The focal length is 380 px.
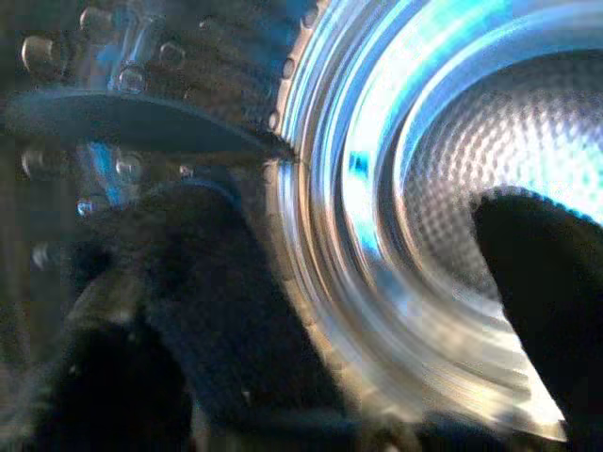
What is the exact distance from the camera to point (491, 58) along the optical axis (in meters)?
0.43

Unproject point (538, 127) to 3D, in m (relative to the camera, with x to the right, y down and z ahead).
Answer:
(0.262, -0.103, 0.420)

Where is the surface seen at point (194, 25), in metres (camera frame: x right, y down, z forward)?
(-0.109, -0.198, 0.385)

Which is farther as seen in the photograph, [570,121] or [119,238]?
[570,121]

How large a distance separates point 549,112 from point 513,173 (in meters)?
0.07

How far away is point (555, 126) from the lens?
0.41m

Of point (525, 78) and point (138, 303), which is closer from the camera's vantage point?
point (138, 303)

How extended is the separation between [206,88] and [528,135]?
13.90 inches

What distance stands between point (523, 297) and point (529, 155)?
1.329 feet

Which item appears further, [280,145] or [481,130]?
[481,130]

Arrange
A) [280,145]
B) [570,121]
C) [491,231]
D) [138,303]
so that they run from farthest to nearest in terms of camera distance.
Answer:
[570,121], [280,145], [491,231], [138,303]

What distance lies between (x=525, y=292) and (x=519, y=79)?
0.43m

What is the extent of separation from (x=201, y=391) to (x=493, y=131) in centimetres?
46.4

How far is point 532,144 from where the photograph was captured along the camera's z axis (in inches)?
16.61

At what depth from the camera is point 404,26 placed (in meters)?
0.45

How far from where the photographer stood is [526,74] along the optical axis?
0.42 metres

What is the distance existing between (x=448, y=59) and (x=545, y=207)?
0.44 metres

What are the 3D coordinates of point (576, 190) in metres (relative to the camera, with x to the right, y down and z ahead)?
(0.295, -0.032, 0.407)

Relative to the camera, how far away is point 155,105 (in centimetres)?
14.0

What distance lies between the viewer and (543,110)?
418 mm

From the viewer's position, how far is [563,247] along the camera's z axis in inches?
2.73

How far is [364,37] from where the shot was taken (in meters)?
0.46

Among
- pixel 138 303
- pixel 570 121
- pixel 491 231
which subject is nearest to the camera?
pixel 138 303
